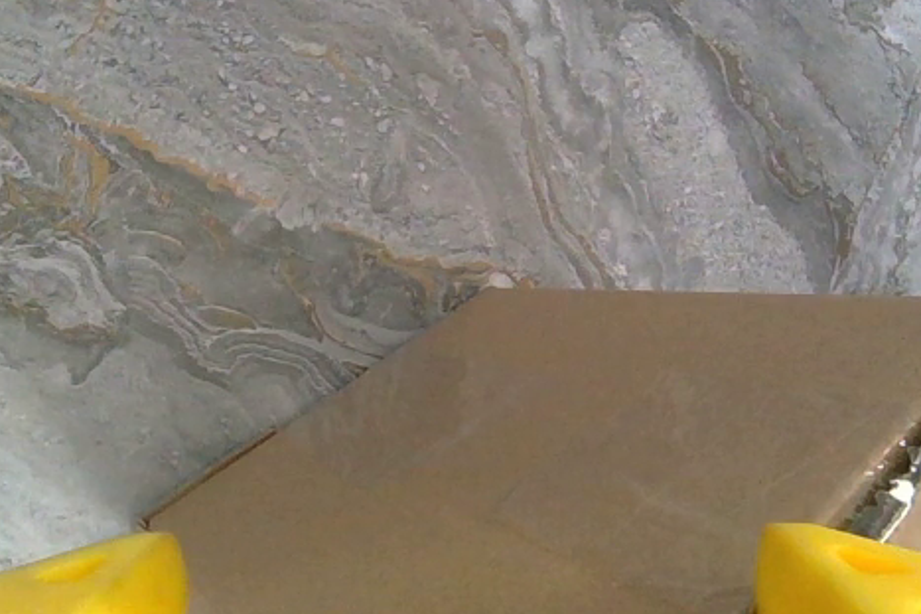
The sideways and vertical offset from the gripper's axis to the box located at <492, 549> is 0.5 cm to the right and 2.0 cm down.
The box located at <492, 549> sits 3.2 cm from the gripper's fingertips.
